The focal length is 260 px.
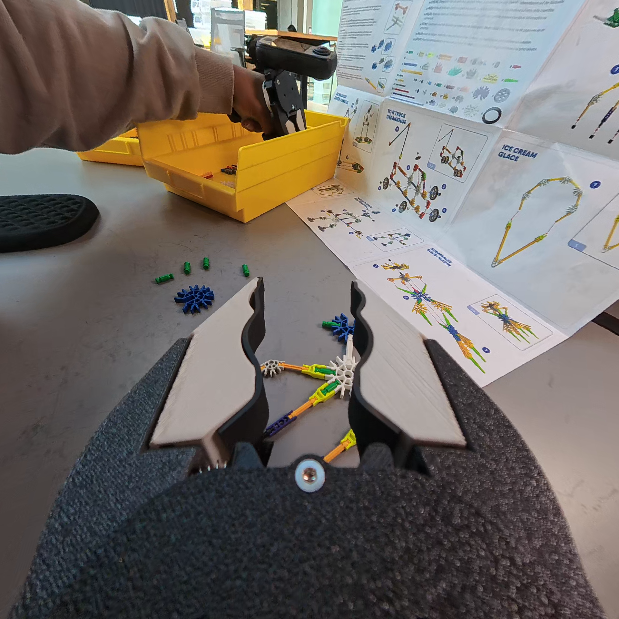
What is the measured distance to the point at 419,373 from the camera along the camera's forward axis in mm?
80

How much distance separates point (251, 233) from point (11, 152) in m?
0.27

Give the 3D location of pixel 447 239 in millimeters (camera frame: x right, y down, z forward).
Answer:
(192, -97, 361)

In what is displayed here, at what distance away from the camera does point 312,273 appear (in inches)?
12.30

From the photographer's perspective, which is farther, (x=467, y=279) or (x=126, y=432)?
(x=467, y=279)

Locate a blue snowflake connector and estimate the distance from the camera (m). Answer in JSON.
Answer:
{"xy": [194, 298], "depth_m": 0.267}

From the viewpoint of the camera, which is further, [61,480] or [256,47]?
[256,47]

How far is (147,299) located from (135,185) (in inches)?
12.67

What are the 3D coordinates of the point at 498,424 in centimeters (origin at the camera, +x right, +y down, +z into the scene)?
(4.8, 2.9, 6.6)

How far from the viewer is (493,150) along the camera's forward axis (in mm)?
300

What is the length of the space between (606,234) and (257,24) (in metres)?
4.45

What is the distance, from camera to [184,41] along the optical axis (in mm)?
334

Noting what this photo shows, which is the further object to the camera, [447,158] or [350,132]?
[350,132]

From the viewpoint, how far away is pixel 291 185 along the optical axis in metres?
0.43

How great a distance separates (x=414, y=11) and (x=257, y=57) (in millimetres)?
217

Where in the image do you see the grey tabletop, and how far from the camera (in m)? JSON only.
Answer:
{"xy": [100, 335], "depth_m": 0.232}

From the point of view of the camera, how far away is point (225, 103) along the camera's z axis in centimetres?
40.5

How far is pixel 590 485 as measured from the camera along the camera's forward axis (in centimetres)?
16.9

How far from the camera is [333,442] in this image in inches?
7.07
